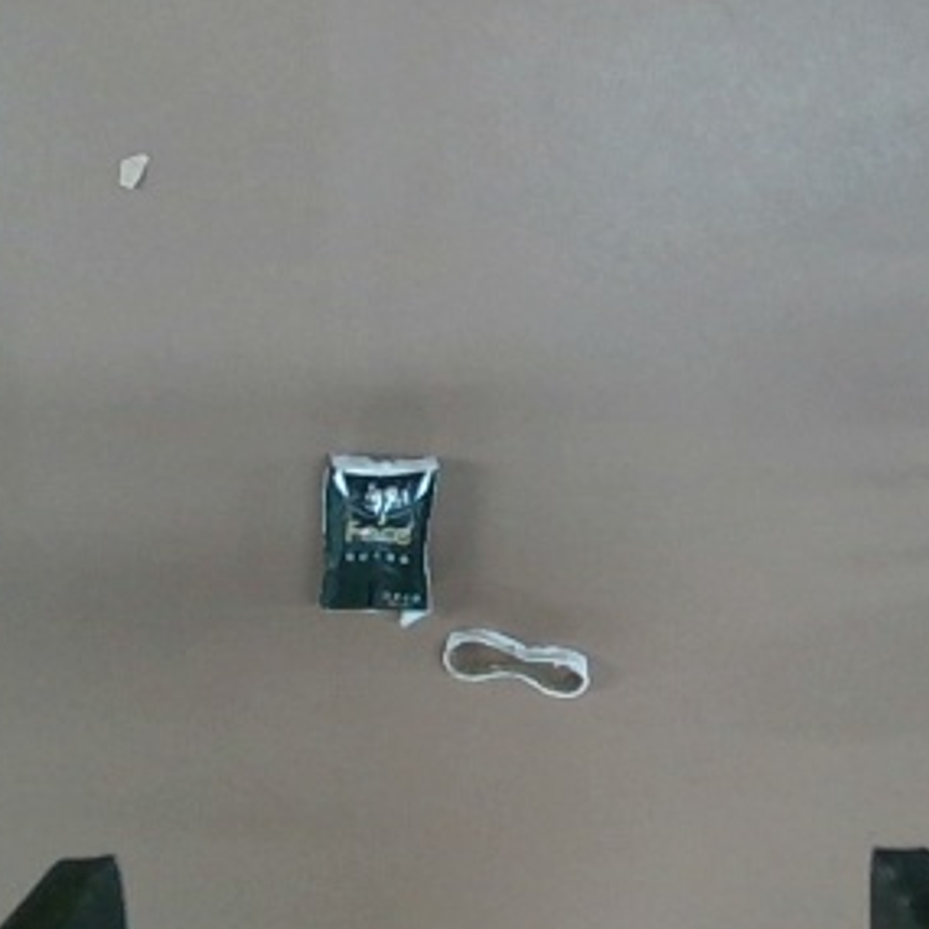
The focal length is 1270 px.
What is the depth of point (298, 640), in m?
0.65
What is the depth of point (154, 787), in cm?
65.7
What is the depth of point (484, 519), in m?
0.64
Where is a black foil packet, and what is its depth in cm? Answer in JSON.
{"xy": [376, 500], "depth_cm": 60.0}
